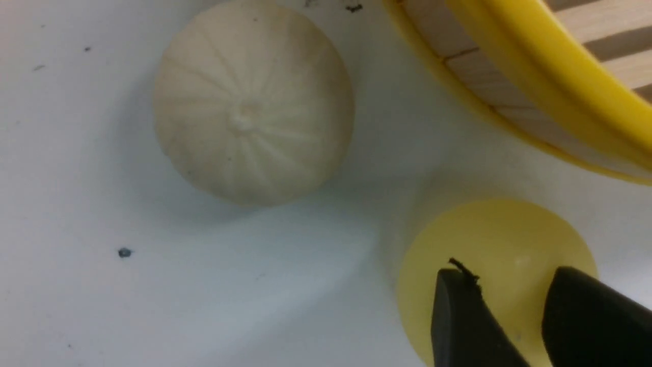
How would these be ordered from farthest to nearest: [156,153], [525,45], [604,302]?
[156,153]
[604,302]
[525,45]

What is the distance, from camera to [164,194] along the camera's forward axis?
5.70 inches

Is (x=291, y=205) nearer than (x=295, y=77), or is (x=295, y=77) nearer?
(x=295, y=77)

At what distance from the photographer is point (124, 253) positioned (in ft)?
0.488

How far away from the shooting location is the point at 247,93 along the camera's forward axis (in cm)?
10.1

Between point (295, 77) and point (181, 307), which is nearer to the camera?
point (295, 77)

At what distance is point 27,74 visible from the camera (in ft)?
0.451

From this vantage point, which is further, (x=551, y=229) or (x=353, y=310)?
(x=353, y=310)

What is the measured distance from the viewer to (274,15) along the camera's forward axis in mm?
108

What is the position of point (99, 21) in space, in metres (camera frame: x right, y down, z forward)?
(-0.067, -0.049, 0.135)

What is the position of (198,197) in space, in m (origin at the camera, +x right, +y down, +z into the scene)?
(-0.041, 0.003, 0.145)

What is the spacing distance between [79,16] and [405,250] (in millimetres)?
121

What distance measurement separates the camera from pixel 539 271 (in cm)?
11.6

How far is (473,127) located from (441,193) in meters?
0.023

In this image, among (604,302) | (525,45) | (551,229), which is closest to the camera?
(525,45)

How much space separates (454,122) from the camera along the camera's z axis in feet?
0.459

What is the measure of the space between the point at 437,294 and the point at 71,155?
116 millimetres

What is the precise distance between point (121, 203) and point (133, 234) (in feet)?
0.035

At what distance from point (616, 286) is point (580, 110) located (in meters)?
0.097

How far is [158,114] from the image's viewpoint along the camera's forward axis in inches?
4.42

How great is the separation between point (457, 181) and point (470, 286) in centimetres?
4.7

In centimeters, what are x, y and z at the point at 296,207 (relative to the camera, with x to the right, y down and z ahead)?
(-1.0, 0.6, 14.5)

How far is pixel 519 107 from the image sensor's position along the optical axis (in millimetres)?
109
